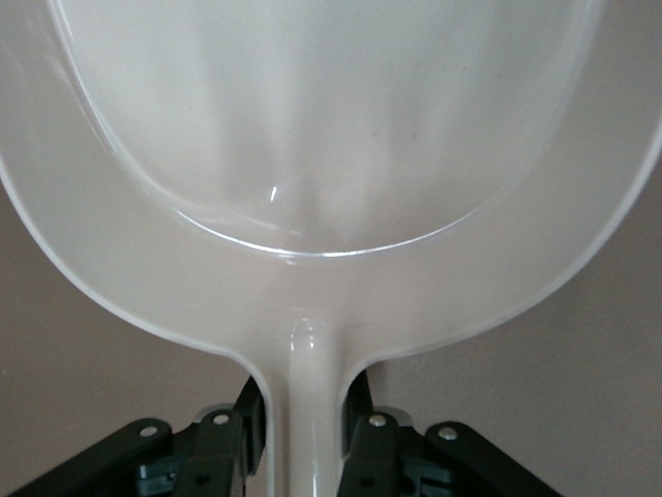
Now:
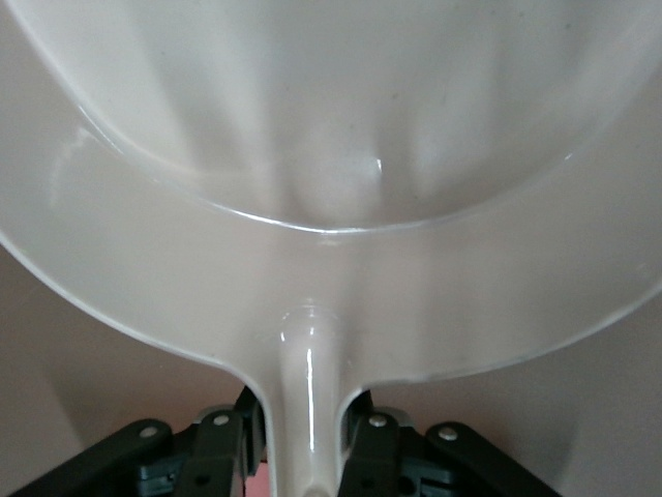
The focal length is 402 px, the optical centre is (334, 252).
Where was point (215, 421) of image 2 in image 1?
on the gripper
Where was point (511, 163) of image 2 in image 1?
[500, 378]
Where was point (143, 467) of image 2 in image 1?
on the gripper
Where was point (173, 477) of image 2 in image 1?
on the gripper
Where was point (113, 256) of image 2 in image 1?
hidden
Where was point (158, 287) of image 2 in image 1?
hidden
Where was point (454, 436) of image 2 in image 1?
on the gripper
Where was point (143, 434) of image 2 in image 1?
on the gripper
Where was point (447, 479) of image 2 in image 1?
on the gripper
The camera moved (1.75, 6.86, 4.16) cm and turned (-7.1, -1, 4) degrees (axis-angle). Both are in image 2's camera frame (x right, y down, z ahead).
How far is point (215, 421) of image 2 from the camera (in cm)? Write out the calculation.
Match in image 1: it moves with the camera, so can't triangulate
Depth ≈ 11.7 cm
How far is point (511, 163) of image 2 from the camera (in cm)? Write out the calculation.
Match in image 1: (500, 378)
Lens distortion: small
Without the rotation = (500, 378) rotated by (7.1, 1, -4) degrees = (510, 314)
Shift in y = 314 − 163 = 151 px
Pixels from centre = 314 − 252 = 62 px
Depth = (focal length × move down − pixels from centre × move ahead) ÷ shift = (402 × 6.86 − 62 × 4.16) ÷ 151 = (2757.72 − 257.92) ÷ 151 = 2499.8 ÷ 151 = 16.6 cm
